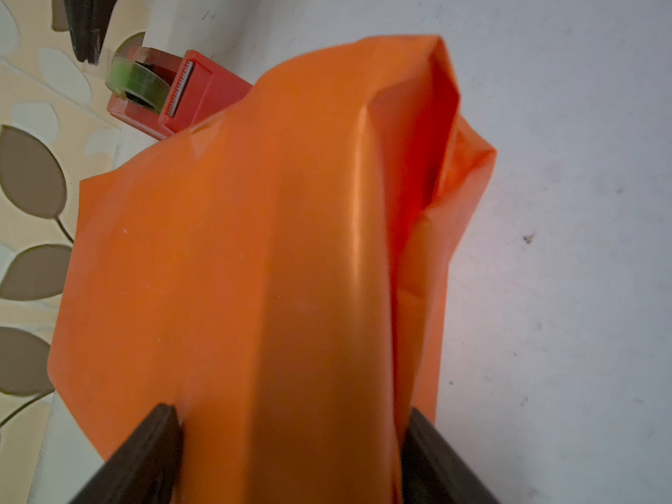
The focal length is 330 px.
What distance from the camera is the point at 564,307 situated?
11.7cm

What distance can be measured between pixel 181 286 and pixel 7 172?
44.0 centimetres

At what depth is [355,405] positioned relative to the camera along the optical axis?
0.228 feet

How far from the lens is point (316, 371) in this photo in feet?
0.24

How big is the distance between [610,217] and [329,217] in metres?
0.10

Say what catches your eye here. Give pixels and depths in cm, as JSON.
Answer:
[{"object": "paper", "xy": [228, 280], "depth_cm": 9.6}, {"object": "bench", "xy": [606, 205], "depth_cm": 11.7}]

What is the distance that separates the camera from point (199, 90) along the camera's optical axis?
188 mm

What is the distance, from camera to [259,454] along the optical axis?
7.6cm

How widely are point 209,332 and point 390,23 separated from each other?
7.19 inches

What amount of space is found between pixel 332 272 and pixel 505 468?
9.1 cm

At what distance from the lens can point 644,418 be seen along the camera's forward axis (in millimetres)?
102

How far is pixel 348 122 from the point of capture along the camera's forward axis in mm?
78

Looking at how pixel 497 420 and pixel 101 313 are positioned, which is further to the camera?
pixel 101 313

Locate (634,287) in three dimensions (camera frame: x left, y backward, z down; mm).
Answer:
(-86, -109, 9)

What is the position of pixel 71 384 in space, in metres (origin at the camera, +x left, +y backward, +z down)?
(0.133, -0.146, 0.062)

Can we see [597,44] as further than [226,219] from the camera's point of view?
Yes

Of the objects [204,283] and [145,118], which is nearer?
[204,283]

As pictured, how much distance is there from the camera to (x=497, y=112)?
0.14m
